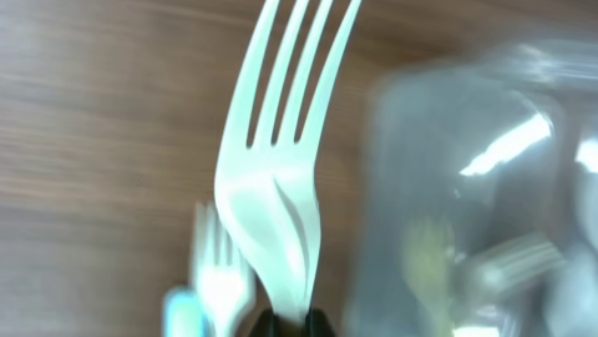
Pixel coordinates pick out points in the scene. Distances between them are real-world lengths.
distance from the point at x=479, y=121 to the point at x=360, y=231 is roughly 87 millimetres
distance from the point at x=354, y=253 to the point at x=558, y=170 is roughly 131 millimetres
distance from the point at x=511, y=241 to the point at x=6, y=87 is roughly 275 millimetres
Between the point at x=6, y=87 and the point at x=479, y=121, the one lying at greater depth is the point at x=479, y=121.
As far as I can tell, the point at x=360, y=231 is 222 millimetres from the camera.
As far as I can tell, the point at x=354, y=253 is 224 millimetres from the camera.
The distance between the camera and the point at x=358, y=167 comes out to 214 millimetres.
